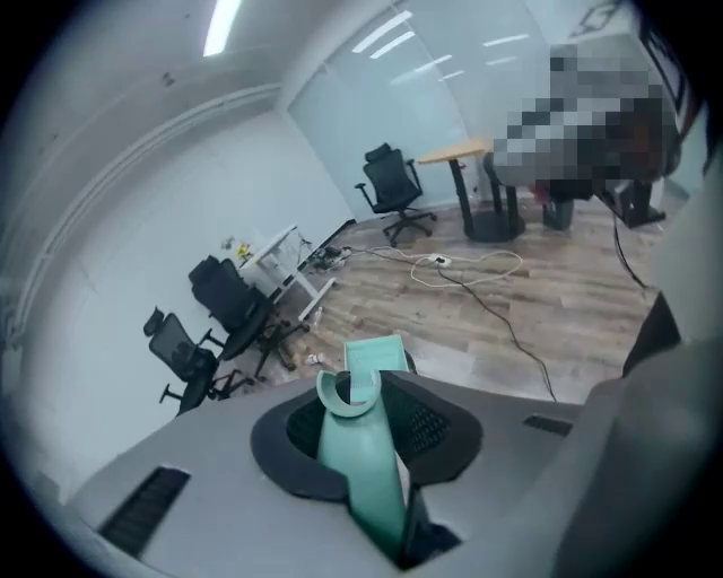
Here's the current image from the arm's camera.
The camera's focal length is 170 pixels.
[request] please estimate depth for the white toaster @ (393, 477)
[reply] no white toaster in this image
[request] I'm wondering how far pixel (314, 307) is from the black office chairs @ (225, 299).
[reply] 2.9 feet
